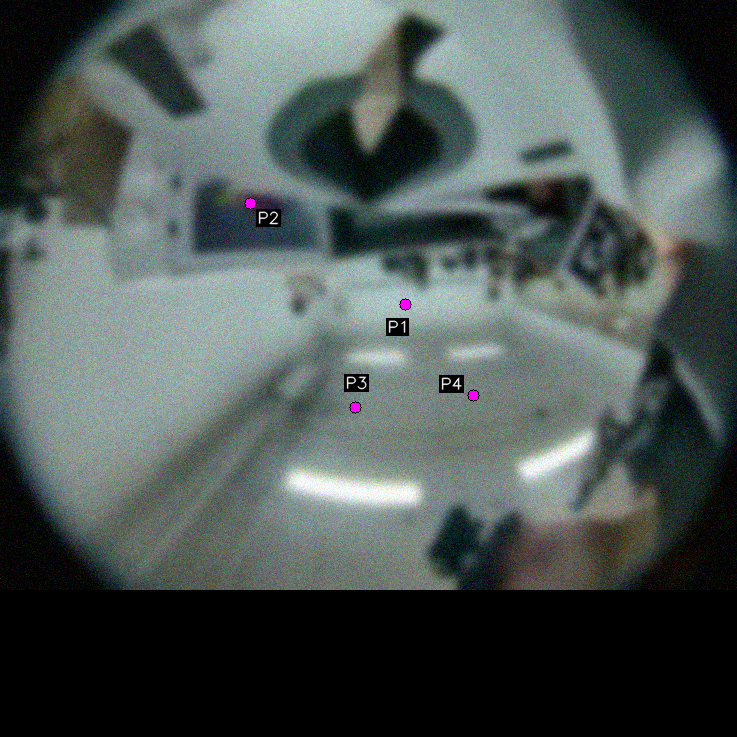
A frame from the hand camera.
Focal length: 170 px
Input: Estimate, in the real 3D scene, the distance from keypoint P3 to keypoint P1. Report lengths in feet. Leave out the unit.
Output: 9.2
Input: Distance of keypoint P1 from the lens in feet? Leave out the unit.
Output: 15.1
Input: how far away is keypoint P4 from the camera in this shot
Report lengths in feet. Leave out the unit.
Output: 9.3
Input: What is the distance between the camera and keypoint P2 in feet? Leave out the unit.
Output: 1.1
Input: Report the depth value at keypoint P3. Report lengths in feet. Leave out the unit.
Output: 9.6
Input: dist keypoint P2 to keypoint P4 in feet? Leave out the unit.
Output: 13.3
